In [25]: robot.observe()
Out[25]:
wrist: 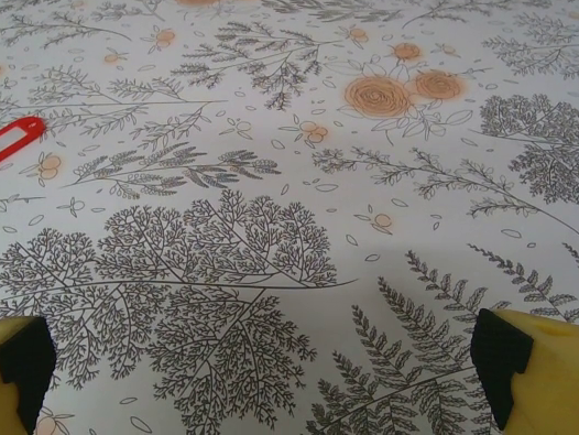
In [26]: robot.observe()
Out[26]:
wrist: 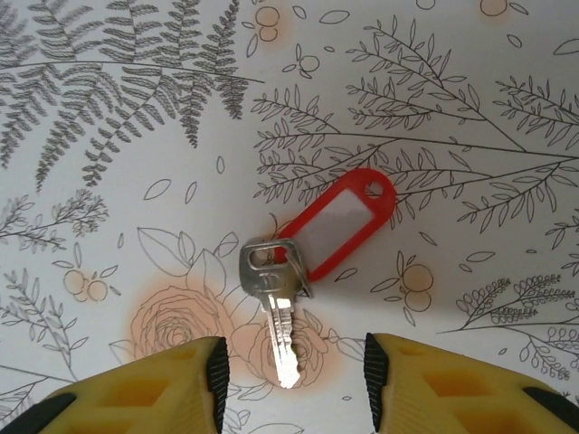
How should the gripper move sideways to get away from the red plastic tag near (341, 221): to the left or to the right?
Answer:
left
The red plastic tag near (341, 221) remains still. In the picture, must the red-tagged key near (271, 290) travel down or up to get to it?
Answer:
up
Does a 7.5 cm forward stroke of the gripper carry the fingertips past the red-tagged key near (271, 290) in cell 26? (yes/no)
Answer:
yes
